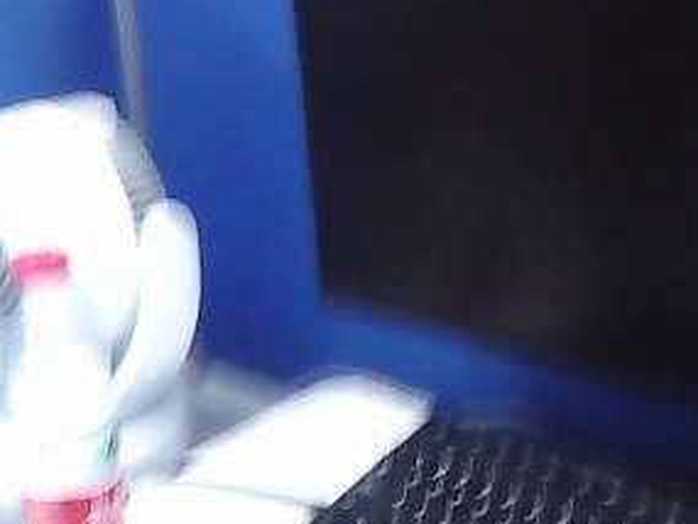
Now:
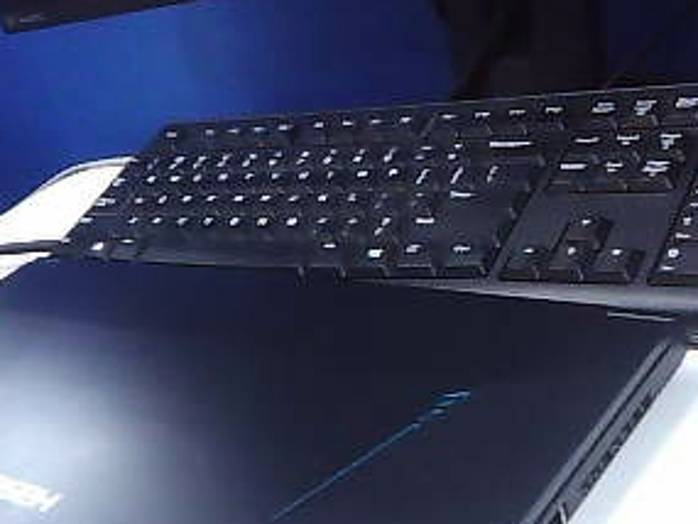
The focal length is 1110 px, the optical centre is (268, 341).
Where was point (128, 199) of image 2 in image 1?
[388, 498]
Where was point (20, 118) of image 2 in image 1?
[299, 320]
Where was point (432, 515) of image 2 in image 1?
out of view
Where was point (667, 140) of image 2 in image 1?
out of view
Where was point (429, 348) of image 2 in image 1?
out of view
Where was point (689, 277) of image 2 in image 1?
out of view
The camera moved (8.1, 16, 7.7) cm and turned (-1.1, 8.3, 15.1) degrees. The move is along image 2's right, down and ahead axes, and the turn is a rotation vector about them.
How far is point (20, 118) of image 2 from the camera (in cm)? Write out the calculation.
Same point in image 1: (299, 320)
Lens distortion: small
With the camera's turn undone = (299, 320) rotated by (1.1, -8.3, -15.1) degrees = (130, 312)
Parallax in y = 312 - 118 = 194 px
Pixels from centre = 312 - 341 = -29 px
Depth = (focal length * move down - pixels from centre * move ahead) / parallax = (1110 * 16 - (-29) * 7.7) / 194 = (17760 - (-223.3)) / 194 = 17983.3 / 194 = 92.7 cm
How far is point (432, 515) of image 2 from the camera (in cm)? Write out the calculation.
Same point in image 1: out of view, so can't triangulate
Depth by eye ≈ 33.1 cm
